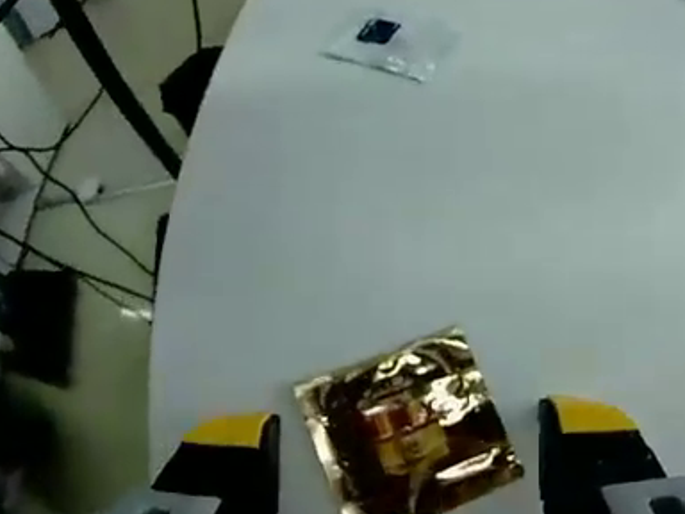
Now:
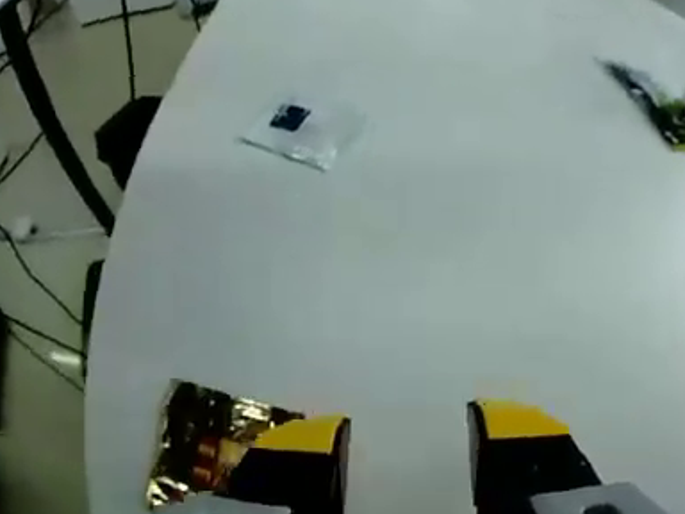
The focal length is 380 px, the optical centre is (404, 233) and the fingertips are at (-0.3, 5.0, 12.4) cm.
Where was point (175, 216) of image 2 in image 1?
[256, 135]
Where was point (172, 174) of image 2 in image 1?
[253, 89]
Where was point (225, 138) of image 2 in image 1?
[310, 53]
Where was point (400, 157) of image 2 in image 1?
[502, 72]
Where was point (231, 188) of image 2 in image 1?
[319, 102]
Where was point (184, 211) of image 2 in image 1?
[267, 129]
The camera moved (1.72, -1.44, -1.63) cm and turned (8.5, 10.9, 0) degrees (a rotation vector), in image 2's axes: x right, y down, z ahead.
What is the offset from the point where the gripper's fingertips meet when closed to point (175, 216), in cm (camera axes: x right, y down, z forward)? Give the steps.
Match in image 1: (256, 135)
Lens distortion: too large to triangulate
Depth: about 17.7 cm
Right of the camera: about -12.3 cm
Down from the camera: about -0.9 cm
Offset = (right, down, depth) - fingertips = (-12.3, -0.9, 17.7) - (-0.3, 5.0, 12.4) = (-12.0, -5.9, 5.3) cm
Between the fingers? no
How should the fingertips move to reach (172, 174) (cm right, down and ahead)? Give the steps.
Match in image 1: (253, 89)
Lens distortion: too large to triangulate
Depth: about 19.1 cm
Right of the camera: about -13.6 cm
Down from the camera: about -3.5 cm
Offset = (right, down, depth) - fingertips = (-13.6, -3.5, 19.1) - (-0.3, 5.0, 12.4) = (-13.3, -8.5, 6.7) cm
Between the fingers? no
